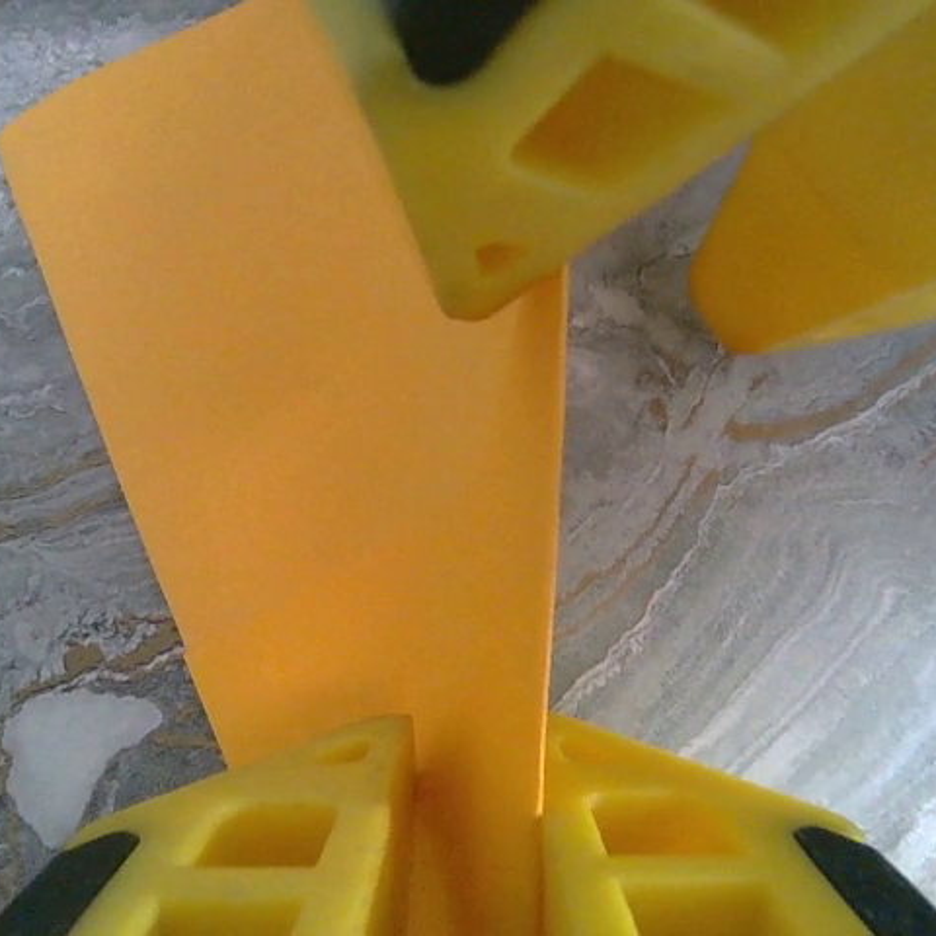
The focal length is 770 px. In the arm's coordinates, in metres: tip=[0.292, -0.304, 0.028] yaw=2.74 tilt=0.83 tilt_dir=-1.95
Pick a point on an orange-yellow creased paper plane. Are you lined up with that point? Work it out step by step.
Orange-yellow creased paper plane: pixel (338, 453)
Going straight down, the gripper lands at: (461, 757)
Offset right in the image ≈ -0.019 m
Offset up in the image ≈ 0.043 m
Image right, in the arm's axes = (cos(yaw), sin(yaw)) = (cos(2.74), sin(2.74)) = (-0.920, 0.391)
Image up, in the arm's axes = (-sin(yaw), cos(yaw)) = (-0.391, -0.920)
Move = offset right × image right + offset up × image up = -0.019 × (-0.920, 0.391) + 0.043 × (-0.391, -0.920) = (0.001, -0.047) m
New position = tip + move = (0.292, -0.304) + (0.001, -0.047) = (0.293, -0.351) m
Length of the move = √(0.001² + (-0.047)²) = 0.047 m
Lined up (within 0.02 m)? 0.047 ≥ 0.02, so no
